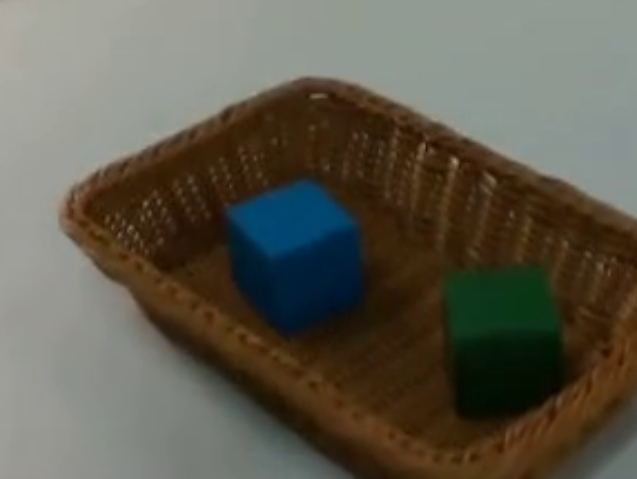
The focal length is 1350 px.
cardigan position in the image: Not in view.
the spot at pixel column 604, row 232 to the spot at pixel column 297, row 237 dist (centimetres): 14.9
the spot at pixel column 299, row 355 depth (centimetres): 66.5
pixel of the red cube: Not in the image.
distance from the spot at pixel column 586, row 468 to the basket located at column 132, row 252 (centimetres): 23.7
